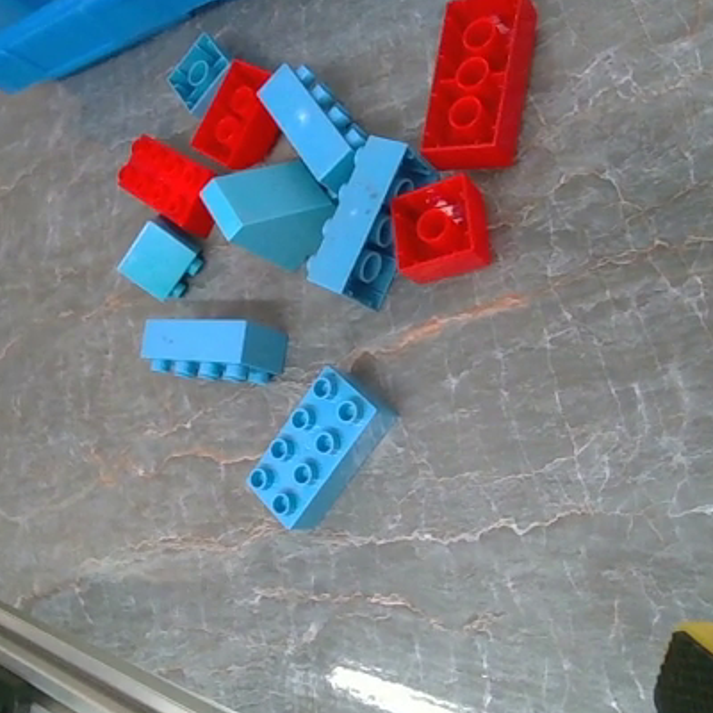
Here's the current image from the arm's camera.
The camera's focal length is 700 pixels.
[request] If a divider is placed between the red lego at (478, 86) and the long blue brick at (336, 425), on which side of it in the image does the red lego at (478, 86) end up, left or right?
[reply] right
[request] If the column index for the long blue brick at (336, 425) were accidentally copied from the red lego at (478, 86), would it be too small or too large, with columns numbered left to right?
[reply] too large
[request] If a loop walks image rows from top to bottom, which of the red lego at (478, 86) or the long blue brick at (336, 425) does it hit last?
[reply] the long blue brick
